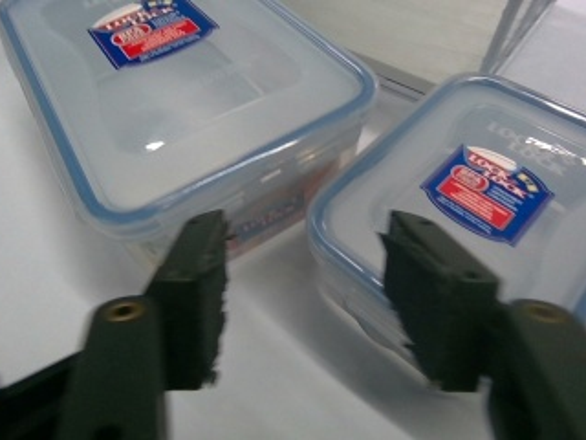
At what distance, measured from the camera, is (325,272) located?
5.73 inches

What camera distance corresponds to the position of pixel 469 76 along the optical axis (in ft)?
0.604

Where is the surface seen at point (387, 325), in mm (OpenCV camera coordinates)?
(33, 37, 141)

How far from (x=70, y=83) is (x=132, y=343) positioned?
0.499 feet

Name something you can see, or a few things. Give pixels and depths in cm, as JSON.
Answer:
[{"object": "large container", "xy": [187, 101], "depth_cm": 16.3}, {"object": "small container", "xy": [508, 193], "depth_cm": 14.7}]

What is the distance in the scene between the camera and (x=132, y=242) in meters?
0.138

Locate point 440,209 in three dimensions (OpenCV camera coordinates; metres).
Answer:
(0.052, -0.004, 0.144)

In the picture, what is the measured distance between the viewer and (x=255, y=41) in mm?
182

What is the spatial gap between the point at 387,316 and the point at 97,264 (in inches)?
5.70

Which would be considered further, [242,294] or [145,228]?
[242,294]

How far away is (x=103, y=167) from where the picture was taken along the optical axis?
0.145 metres

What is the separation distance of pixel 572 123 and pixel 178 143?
0.519 ft

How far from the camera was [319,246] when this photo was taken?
0.140 metres

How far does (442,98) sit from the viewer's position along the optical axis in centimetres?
17.8

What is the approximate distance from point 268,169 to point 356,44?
153 mm

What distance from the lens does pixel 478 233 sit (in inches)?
5.46

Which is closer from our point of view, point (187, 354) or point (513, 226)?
point (187, 354)

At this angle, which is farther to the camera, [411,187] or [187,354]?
[411,187]
